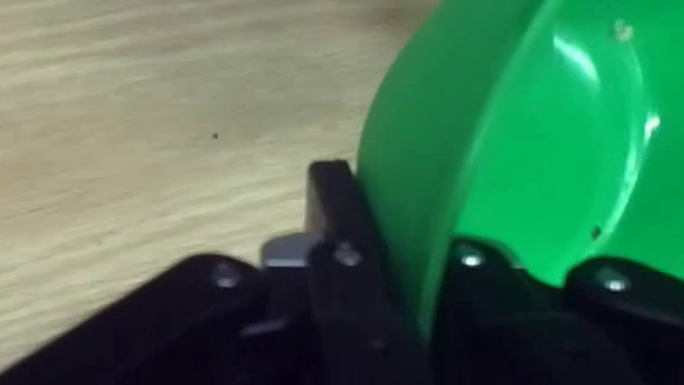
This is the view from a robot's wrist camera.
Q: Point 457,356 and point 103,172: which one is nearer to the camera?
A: point 457,356
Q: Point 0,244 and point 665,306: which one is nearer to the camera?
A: point 665,306
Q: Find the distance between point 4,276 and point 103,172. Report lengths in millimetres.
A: 49 mm
